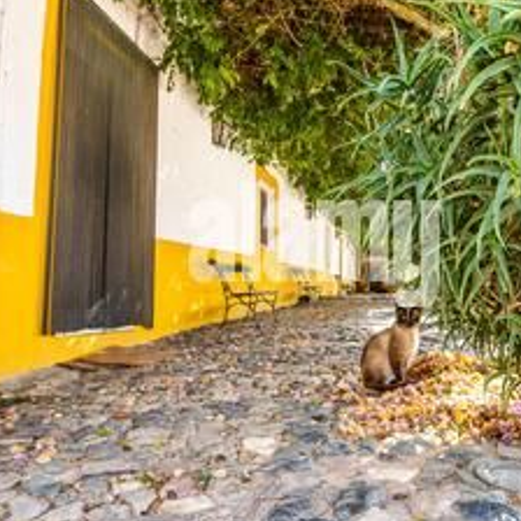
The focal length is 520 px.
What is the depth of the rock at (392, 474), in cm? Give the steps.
Edges: (367, 469), (417, 475)
Physical size ≈ 18.9 cm
Size in the image = √((417 - 367)² + (475 - 469)²) = 50 px
Depth = focal length · physical size / size in the image = 520 · 18.9 / 50 = 196.6 cm
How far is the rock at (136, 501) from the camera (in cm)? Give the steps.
Edges: (119, 497), (157, 497)
Physical size ≈ 13.1 cm
Size in the image = 157 - 119 = 38 px
Depth = focal length · physical size / size in the image = 520 · 13.1 / 38 = 179.3 cm
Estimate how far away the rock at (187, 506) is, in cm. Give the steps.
Edges: (159, 510), (213, 501)
Physical size ≈ 18.7 cm
Size in the image = √((213 - 159)² + (510 - 501)²) = 55 px
Depth = focal length · physical size / size in the image = 520 · 18.7 / 55 = 176.8 cm
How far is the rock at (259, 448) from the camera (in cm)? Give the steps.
Edges: (241, 447), (277, 447)
Physical size ≈ 16.0 cm
Size in the image = 277 - 241 = 36 px
Depth = focal length · physical size / size in the image = 520 · 16.0 / 36 = 231.1 cm
